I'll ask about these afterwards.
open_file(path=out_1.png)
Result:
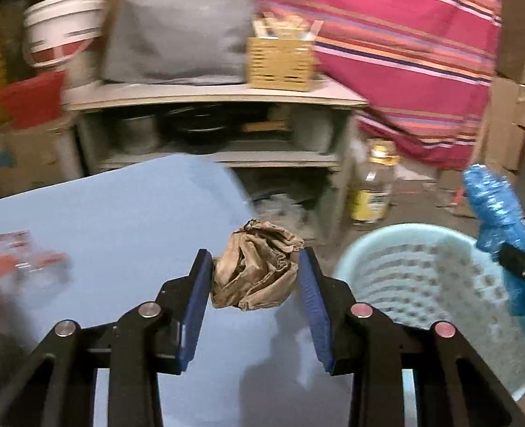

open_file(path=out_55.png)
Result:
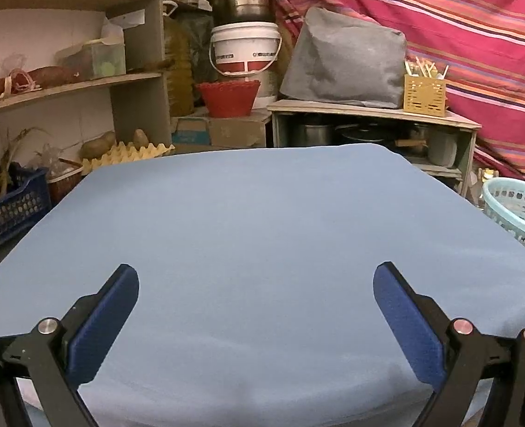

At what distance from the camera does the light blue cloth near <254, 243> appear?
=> Maybe 13 inches.
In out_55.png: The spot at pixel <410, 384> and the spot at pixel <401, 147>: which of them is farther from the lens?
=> The spot at pixel <401, 147> is deeper.
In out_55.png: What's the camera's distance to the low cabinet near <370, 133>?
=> I'd say 38 inches.
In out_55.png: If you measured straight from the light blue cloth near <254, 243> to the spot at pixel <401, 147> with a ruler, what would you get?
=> About 36 inches.
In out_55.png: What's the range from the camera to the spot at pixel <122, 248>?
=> 13 inches or so.
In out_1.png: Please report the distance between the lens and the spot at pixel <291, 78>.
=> That's 25 inches.
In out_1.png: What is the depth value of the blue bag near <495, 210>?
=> Roughly 6 inches.
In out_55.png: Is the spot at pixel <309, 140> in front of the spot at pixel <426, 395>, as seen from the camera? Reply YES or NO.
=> NO
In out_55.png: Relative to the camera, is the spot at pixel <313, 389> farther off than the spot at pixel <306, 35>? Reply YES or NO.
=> NO
